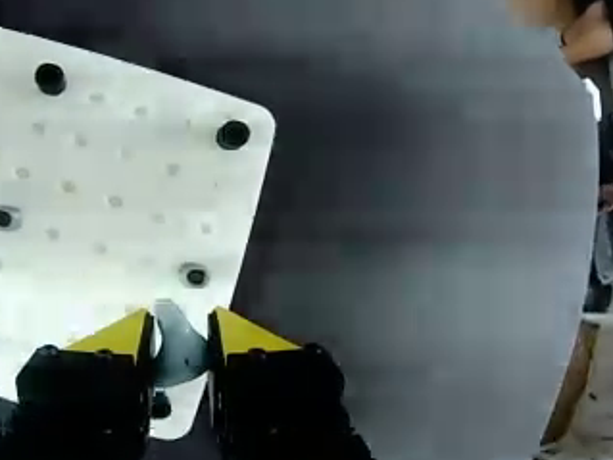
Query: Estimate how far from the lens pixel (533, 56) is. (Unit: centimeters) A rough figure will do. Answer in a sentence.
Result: The distance from the camera to pixel (533, 56) is 31 cm.
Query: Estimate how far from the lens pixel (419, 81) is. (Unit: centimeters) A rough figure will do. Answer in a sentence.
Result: The distance from the camera to pixel (419, 81) is 23 cm.
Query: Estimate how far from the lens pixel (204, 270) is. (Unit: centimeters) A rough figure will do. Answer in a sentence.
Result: The distance from the camera to pixel (204, 270) is 16 cm.
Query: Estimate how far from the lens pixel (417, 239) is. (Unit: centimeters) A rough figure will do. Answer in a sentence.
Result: The distance from the camera to pixel (417, 239) is 23 cm.
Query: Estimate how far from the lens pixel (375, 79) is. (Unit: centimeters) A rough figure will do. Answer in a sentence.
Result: The distance from the camera to pixel (375, 79) is 22 cm.
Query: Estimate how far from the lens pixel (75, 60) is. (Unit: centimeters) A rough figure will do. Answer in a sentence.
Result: The distance from the camera to pixel (75, 60) is 14 cm.
